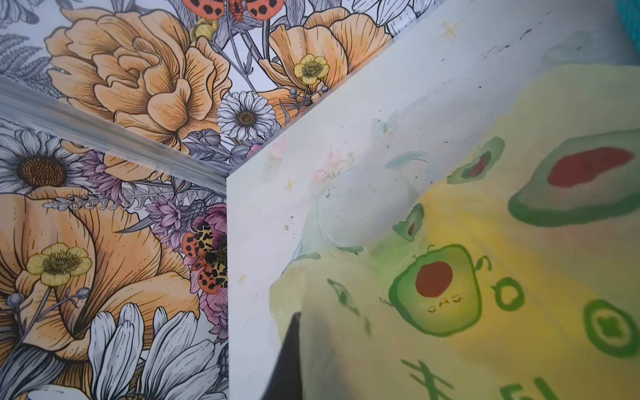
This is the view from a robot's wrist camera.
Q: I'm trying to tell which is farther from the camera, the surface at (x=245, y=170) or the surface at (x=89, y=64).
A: Of the surface at (x=245, y=170) and the surface at (x=89, y=64), the one with the larger depth is the surface at (x=245, y=170).
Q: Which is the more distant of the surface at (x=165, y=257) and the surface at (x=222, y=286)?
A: Between the surface at (x=165, y=257) and the surface at (x=222, y=286), the one lying at greater depth is the surface at (x=222, y=286).
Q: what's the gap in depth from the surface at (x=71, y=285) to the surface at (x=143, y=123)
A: The surface at (x=143, y=123) is farther from the camera than the surface at (x=71, y=285) by 116 millimetres.
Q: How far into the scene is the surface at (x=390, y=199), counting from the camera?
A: The surface at (x=390, y=199) sits 322 millimetres from the camera.
